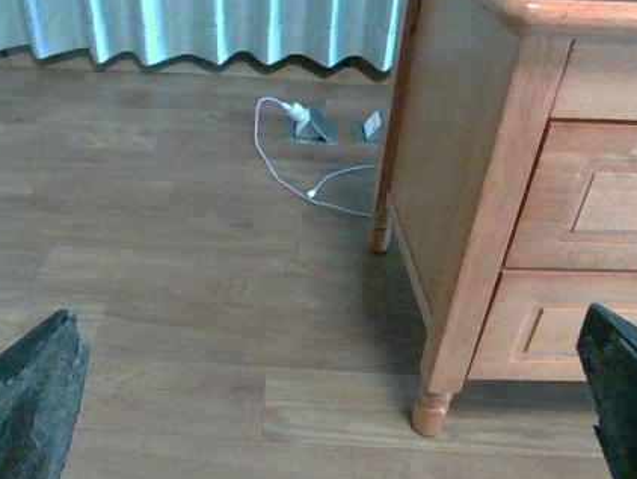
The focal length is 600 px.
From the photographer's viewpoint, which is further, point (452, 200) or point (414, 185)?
point (414, 185)

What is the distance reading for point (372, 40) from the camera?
1670 mm

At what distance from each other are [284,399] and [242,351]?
0.100 m

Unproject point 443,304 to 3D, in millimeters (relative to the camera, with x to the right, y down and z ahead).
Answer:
(123, 64, 616)

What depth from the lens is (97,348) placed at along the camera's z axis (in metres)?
0.816

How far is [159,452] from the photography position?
69.3cm

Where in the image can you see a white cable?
[258, 132]

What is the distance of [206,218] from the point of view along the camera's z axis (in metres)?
1.085

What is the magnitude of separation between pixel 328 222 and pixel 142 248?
0.334 meters

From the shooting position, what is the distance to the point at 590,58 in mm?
445

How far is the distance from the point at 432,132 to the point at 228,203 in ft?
1.806

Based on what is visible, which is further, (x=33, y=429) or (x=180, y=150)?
(x=180, y=150)

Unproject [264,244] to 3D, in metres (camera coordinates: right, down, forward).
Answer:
(-0.094, 0.007, 1.038)

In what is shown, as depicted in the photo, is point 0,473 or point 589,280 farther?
point 589,280

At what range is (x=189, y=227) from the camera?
3.476 feet

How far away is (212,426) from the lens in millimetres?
729

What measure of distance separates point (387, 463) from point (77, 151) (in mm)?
934

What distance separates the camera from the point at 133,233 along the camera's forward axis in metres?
1.035
